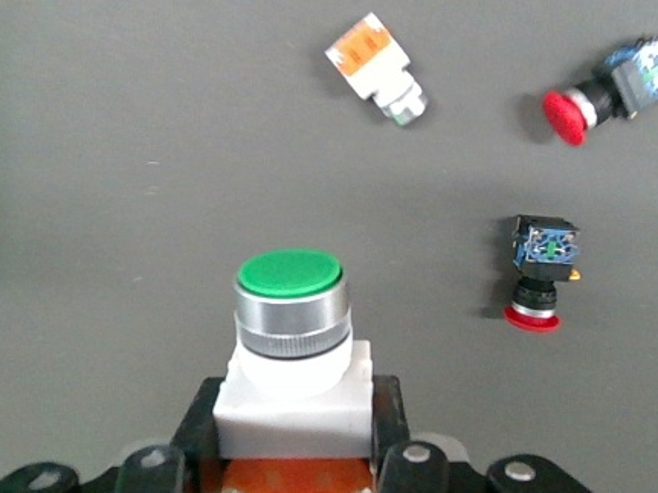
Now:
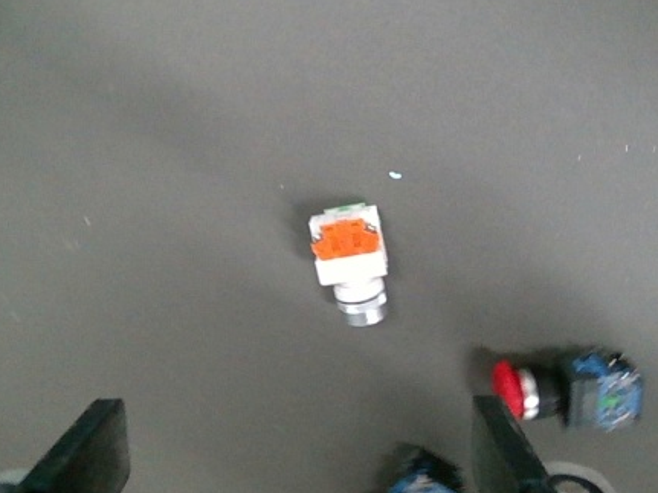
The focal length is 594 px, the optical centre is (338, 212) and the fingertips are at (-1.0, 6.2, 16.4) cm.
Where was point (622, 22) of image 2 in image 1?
out of view
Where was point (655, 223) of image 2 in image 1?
out of view
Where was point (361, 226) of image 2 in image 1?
[368, 32]
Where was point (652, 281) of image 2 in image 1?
out of view
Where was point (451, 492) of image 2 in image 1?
[563, 231]
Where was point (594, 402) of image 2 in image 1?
[639, 80]
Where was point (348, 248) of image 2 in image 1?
[367, 53]
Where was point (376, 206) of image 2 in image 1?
[373, 13]
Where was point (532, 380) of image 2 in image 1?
[580, 93]
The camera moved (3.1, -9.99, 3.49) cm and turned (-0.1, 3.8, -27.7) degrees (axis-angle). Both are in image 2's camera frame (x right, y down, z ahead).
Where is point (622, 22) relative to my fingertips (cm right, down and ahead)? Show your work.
Match in image 1: out of view, so can't triangulate
Depth by eye: about 29.5 cm
Right of the camera: about 14.2 cm
Down from the camera: about -9.6 cm
From the fingertips = (right, down, depth) - fingertips = (14.2, -9.6, 29.5) - (-1.0, 6.2, 16.4) = (15.2, -15.8, 13.1) cm
Between the fingers? no
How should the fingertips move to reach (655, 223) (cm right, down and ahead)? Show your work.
Match in image 1: out of view, so can't triangulate
Depth by eye: about 32.6 cm
Right of the camera: about 17.6 cm
Down from the camera: about 0.6 cm
From the fingertips = (right, down, depth) - fingertips = (17.6, 0.6, 32.6) - (-1.0, 6.2, 16.4) = (18.6, -5.6, 16.2) cm
Between the fingers? no
